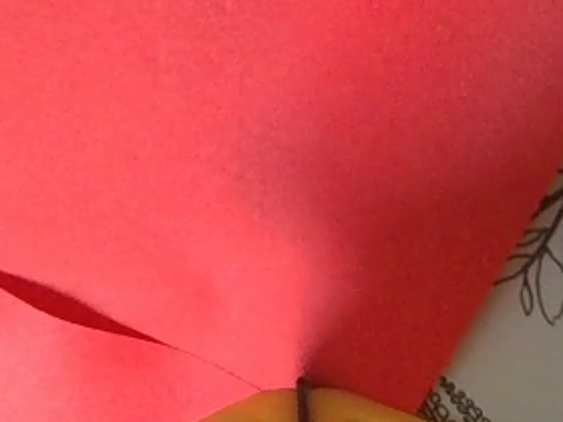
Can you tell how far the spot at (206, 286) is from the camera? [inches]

3.7 in.

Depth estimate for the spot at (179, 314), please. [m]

0.101 m.

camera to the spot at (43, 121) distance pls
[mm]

96 mm.

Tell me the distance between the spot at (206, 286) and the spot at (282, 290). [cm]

1.2 cm.

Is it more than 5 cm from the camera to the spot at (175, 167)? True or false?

True.

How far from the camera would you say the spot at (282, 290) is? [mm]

88 mm.

